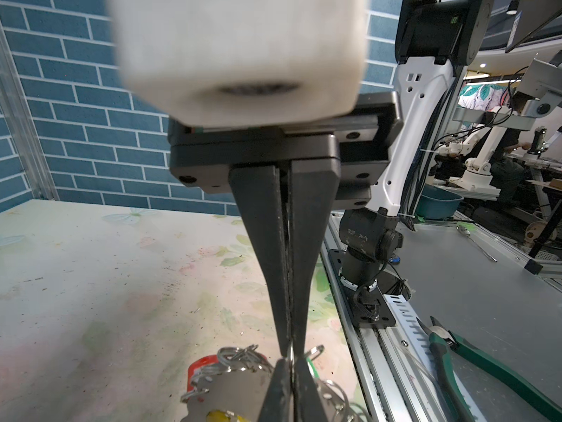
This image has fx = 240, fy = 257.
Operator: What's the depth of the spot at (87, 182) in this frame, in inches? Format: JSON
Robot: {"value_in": 26.6}
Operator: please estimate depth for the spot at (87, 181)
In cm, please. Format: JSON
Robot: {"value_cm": 67.5}
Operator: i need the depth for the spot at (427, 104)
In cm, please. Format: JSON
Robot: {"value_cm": 29.0}
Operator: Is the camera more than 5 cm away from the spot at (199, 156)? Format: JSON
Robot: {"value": true}
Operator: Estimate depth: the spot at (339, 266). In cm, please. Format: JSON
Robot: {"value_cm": 46.7}
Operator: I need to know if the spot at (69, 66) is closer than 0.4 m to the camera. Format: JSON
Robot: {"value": false}
